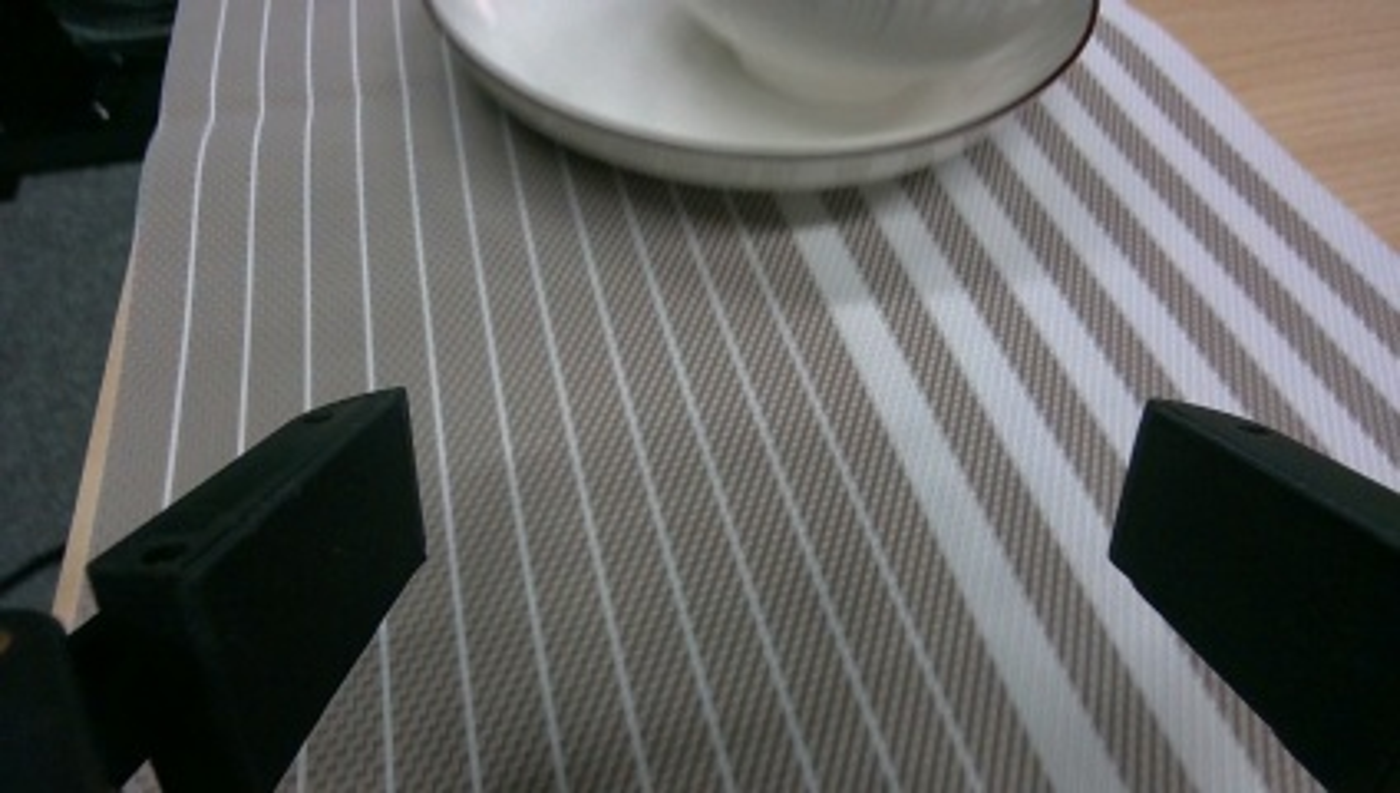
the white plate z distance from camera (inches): 7.7
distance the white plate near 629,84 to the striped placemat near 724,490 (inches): 4.8
